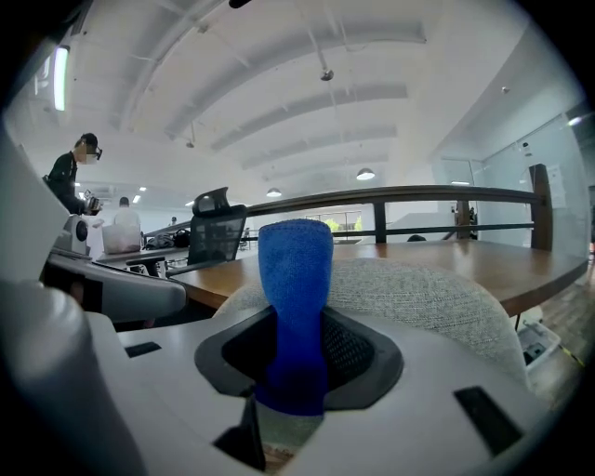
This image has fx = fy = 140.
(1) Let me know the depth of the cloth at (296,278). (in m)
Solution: Roughly 0.09 m.
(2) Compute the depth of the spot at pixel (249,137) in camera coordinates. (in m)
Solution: Estimated at 3.34 m.
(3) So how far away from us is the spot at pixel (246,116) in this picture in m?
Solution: Approximately 2.65 m.
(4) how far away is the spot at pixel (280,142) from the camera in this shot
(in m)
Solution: Approximately 3.78 m.
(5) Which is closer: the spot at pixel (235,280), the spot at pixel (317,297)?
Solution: The nearer one is the spot at pixel (317,297).
